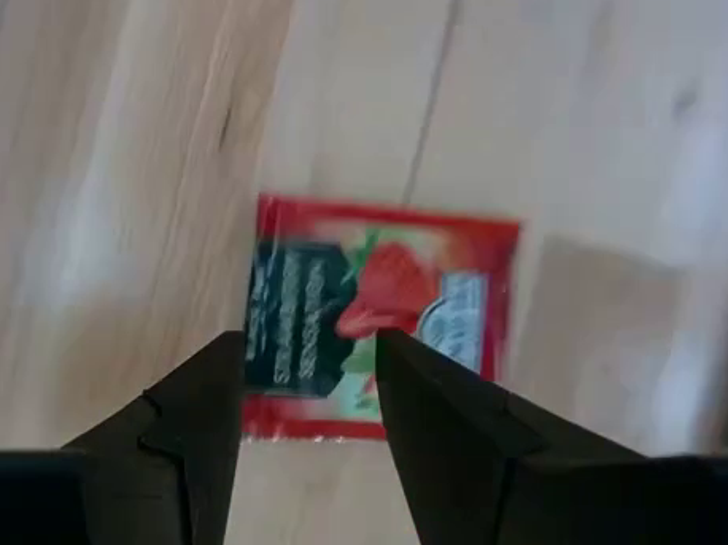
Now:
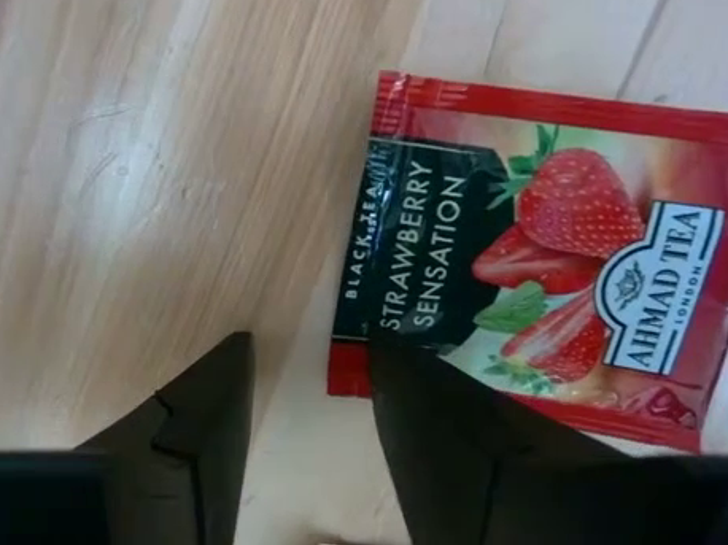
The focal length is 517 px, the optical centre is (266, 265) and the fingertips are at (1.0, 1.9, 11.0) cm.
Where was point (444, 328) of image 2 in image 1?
[320, 376]
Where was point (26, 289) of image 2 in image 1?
out of view
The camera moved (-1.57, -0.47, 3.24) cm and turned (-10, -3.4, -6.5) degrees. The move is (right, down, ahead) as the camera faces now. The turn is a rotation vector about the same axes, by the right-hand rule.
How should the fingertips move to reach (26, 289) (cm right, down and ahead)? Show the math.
Match in image 1: out of view, so can't triangulate
Depth ≈ 9.0 cm
Right of the camera = (x − centre x) × depth / focal length = (26 − 266) × 9.0 / 517 = -4.2 cm
Down from the camera = (y − centre y) × depth / focal length = (289 − 265) × 9.0 / 517 = 0.4 cm
From the fingertips = (right, down, depth) − fingertips = (-4.2, 0.4, 9.0) − (1.0, 1.9, 11.0) = (-5.2, -1.5, -2.0) cm
Between the fingers? no
